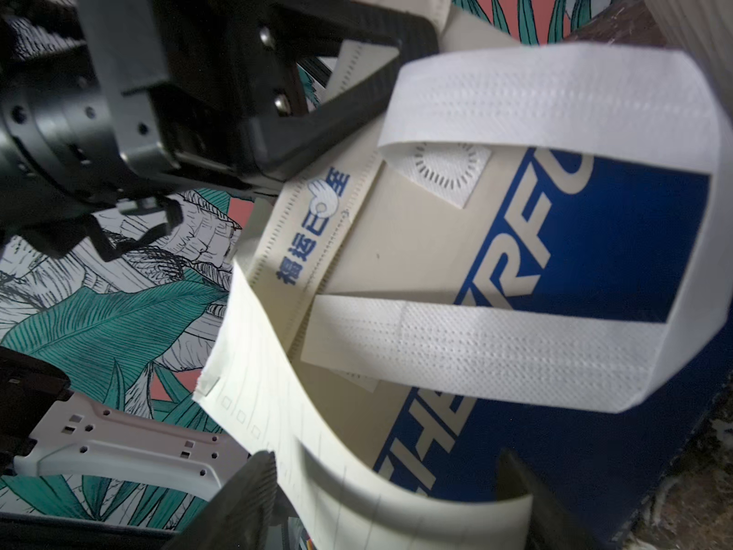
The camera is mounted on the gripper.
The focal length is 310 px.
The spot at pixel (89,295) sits 568 millimeters from the camera.
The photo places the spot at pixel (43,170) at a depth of 121 millimeters.
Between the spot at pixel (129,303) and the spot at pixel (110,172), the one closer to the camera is the spot at pixel (110,172).
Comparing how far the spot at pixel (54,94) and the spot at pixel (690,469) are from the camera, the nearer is the spot at pixel (54,94).
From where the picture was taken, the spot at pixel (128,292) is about 593 millimeters away.
